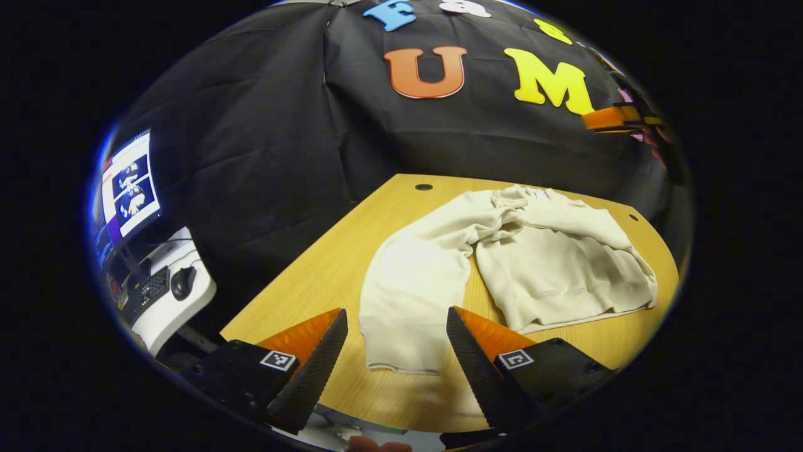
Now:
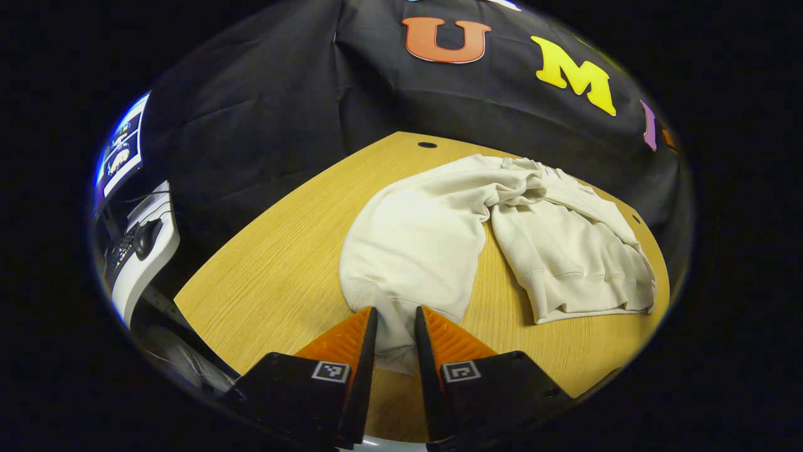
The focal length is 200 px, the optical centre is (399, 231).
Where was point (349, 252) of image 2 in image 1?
[365, 295]
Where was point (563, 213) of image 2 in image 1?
[548, 236]
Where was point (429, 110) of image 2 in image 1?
[422, 150]
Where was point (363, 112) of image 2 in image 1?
[363, 156]
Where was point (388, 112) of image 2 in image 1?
[386, 154]
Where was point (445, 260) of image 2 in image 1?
[440, 295]
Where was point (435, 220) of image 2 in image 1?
[432, 263]
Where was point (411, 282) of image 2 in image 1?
[412, 313]
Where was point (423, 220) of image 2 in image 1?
[422, 264]
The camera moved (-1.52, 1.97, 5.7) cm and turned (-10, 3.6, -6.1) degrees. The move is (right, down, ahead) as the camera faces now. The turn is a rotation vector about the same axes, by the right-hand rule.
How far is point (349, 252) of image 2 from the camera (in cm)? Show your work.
In image 1: (365, 295)
Lens distortion: too large to triangulate
Depth by eye ≈ 18.4 cm
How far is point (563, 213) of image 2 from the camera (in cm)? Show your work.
In image 1: (548, 236)
Lens distortion: too large to triangulate
Depth by eye ≈ 24.8 cm
